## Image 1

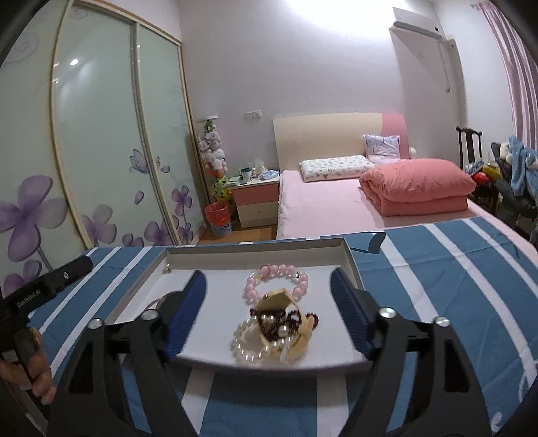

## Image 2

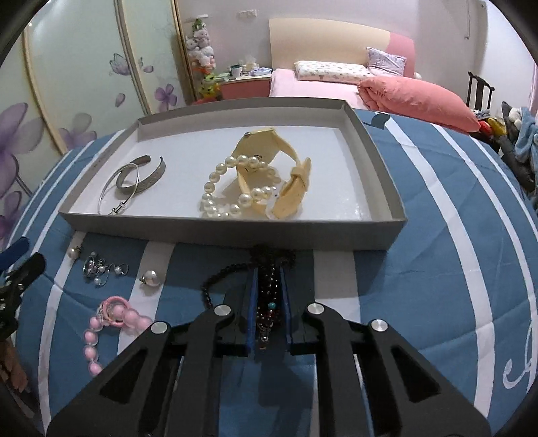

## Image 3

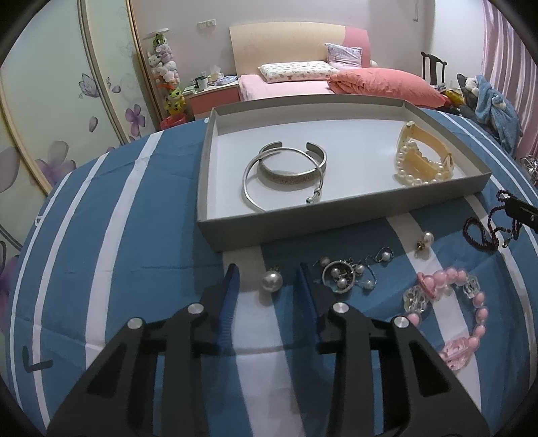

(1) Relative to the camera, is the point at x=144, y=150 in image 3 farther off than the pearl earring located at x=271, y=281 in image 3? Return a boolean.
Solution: true
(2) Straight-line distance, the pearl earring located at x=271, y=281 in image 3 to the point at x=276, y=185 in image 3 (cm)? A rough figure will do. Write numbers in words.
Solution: nine centimetres
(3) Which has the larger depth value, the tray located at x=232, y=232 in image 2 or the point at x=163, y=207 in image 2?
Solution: the point at x=163, y=207 in image 2
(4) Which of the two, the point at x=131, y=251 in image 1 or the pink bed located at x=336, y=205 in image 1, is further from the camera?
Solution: the pink bed located at x=336, y=205 in image 1
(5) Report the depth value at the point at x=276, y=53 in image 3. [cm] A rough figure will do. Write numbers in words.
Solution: one hundred fifty centimetres
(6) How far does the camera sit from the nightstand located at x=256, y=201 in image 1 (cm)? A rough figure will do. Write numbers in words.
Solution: one hundred ninety-eight centimetres
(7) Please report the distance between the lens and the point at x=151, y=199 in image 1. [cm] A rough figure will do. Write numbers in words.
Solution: one hundred thirty-seven centimetres
